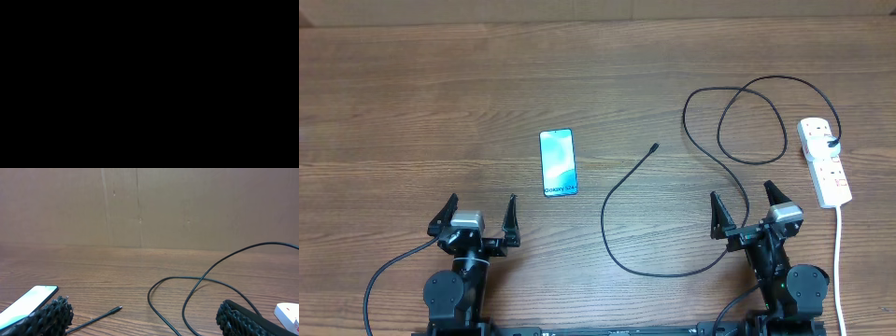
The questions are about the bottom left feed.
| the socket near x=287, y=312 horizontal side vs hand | Right. |
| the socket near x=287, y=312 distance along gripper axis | 12.0 cm. |
